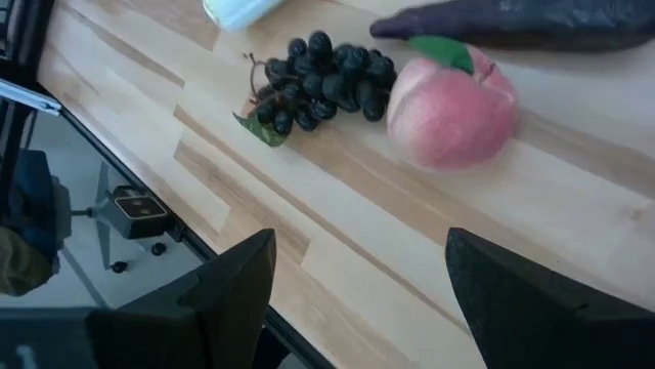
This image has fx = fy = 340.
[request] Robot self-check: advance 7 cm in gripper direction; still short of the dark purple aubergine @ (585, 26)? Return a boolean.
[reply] True
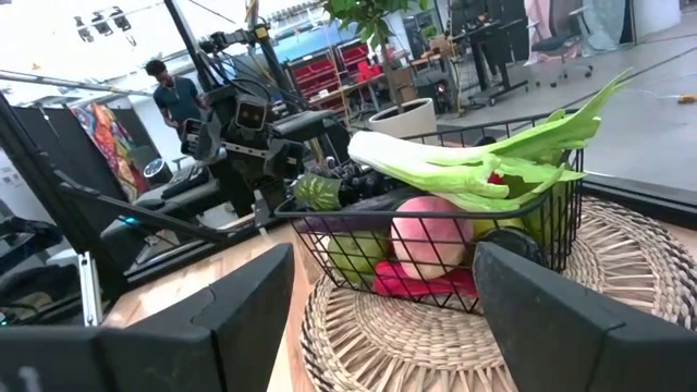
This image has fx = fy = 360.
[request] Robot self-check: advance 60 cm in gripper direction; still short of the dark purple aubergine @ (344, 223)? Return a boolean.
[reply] False
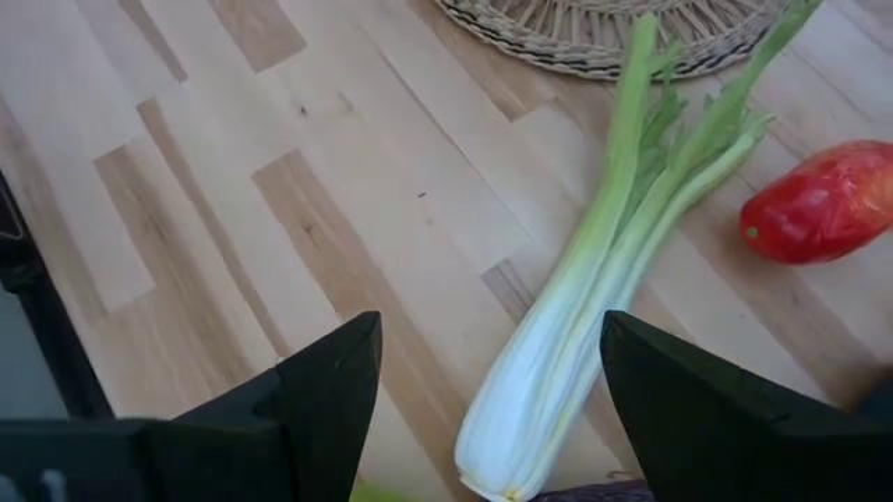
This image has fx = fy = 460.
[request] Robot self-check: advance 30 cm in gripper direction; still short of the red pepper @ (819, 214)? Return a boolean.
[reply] False
